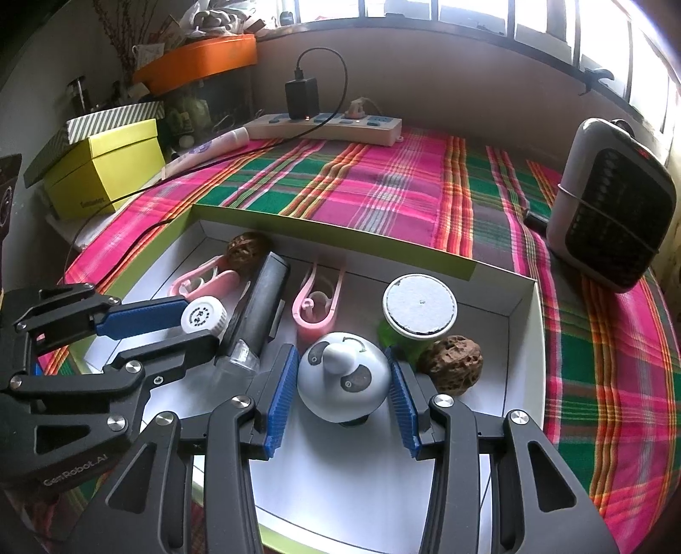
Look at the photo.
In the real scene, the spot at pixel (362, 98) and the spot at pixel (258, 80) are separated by 0.289 metres, point to point.
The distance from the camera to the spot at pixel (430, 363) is 0.103 metres.
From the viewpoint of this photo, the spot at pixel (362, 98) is 0.337 metres away.
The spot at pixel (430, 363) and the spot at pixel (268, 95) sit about 0.613 metres from each other.
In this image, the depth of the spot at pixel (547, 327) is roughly 0.133 metres.
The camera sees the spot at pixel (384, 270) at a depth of 0.152 metres.
